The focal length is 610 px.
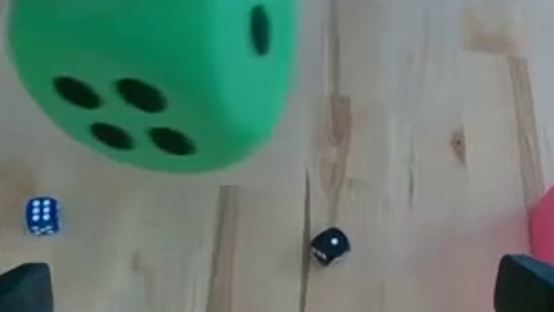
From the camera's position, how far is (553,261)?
0.302 m

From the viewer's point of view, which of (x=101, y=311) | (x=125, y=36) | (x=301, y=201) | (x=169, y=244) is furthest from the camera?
(x=301, y=201)

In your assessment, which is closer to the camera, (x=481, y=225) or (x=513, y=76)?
(x=481, y=225)

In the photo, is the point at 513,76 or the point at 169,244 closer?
the point at 169,244

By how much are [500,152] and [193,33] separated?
0.228 m

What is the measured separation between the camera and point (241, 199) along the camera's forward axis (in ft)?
1.011

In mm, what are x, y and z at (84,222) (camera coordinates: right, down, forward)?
(-92, 32, 287)

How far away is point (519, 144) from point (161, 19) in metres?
0.246

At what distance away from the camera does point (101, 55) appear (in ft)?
0.601

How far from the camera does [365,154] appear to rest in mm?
335

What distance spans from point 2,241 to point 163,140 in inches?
4.61

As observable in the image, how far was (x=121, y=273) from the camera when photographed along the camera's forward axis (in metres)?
0.279

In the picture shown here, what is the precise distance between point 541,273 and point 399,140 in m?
0.246

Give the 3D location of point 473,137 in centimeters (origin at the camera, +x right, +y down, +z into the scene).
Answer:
(10.8, -1.0, 35.3)

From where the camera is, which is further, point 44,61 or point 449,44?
point 449,44

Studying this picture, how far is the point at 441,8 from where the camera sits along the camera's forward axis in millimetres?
396

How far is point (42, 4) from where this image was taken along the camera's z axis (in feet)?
0.623

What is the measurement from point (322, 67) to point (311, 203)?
86 millimetres

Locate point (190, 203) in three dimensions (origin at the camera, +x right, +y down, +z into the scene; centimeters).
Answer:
(-4.3, 2.3, 30.2)

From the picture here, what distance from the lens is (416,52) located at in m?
0.375

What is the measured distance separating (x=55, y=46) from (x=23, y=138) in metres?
0.131

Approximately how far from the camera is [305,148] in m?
0.329

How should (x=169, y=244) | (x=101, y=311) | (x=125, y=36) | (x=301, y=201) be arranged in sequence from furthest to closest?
(x=301, y=201)
(x=169, y=244)
(x=101, y=311)
(x=125, y=36)
